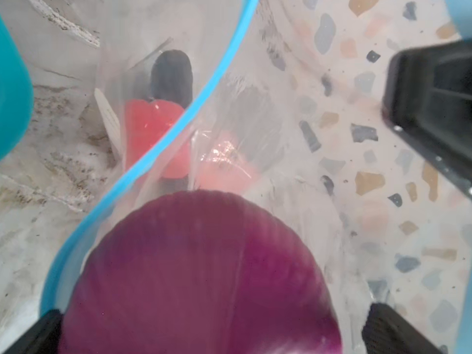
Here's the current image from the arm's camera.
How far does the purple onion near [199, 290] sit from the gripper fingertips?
1.3 inches.
